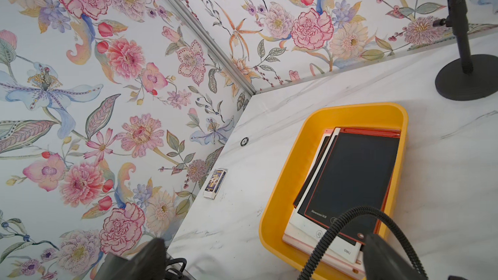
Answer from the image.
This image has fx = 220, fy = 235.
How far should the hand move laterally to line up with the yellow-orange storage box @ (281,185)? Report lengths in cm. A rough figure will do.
4cm right, roughly.
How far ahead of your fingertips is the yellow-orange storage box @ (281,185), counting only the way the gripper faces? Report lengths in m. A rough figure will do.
0.35m or so.
